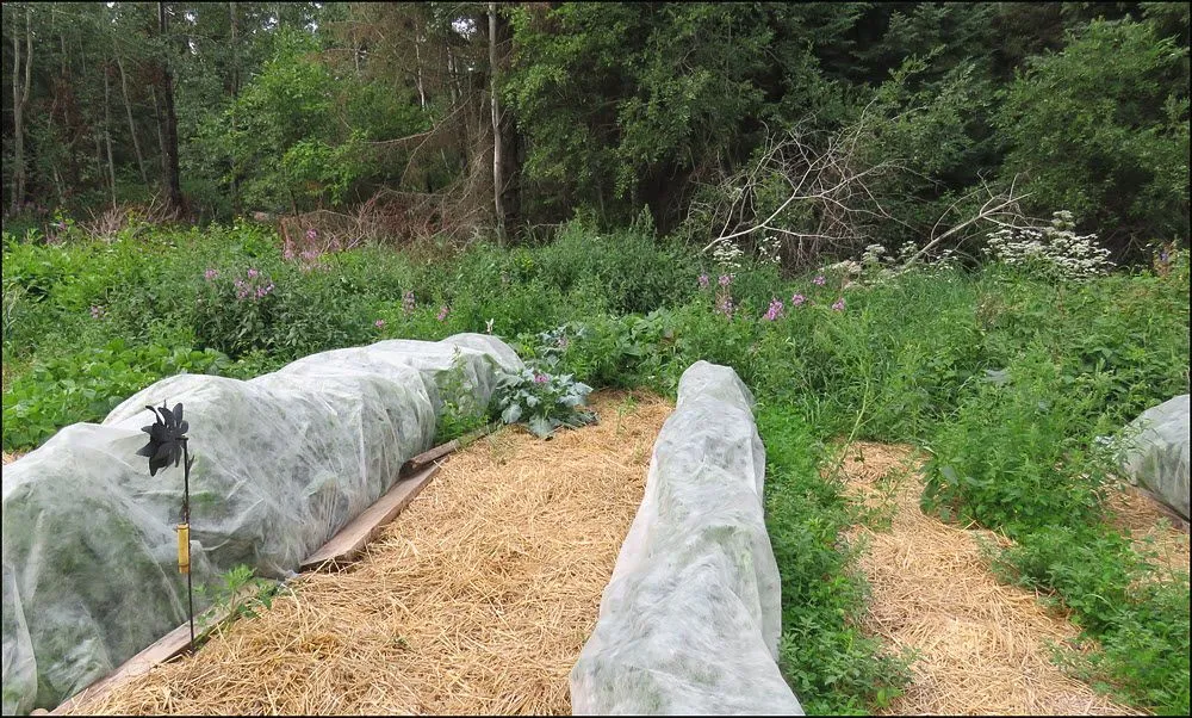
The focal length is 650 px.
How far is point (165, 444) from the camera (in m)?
1.840
